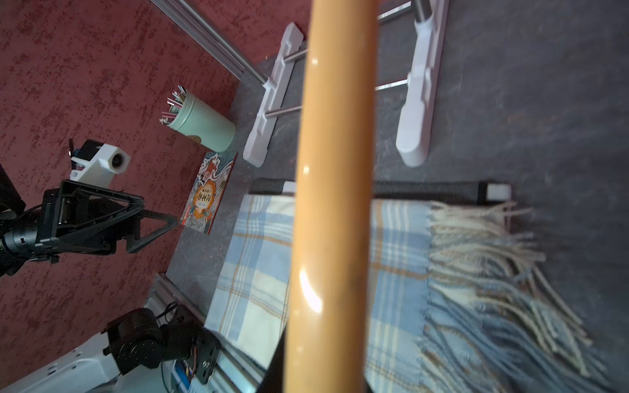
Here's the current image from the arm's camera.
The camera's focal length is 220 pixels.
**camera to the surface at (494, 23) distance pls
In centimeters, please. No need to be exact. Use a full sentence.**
Relative to the camera, the surface at (494, 23) sits at a depth of 32 centimeters.

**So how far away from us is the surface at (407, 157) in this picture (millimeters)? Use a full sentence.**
The surface at (407, 157) appears at a camera distance of 303 millimeters.

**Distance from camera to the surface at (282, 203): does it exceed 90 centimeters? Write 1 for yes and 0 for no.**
0

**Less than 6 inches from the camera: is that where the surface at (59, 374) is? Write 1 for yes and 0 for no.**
0

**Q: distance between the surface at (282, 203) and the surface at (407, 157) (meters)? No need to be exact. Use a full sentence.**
The surface at (282, 203) and the surface at (407, 157) sit about 0.23 meters from each other.

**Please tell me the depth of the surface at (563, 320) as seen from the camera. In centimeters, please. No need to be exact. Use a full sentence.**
Looking through the camera, the surface at (563, 320) is about 20 centimeters away.

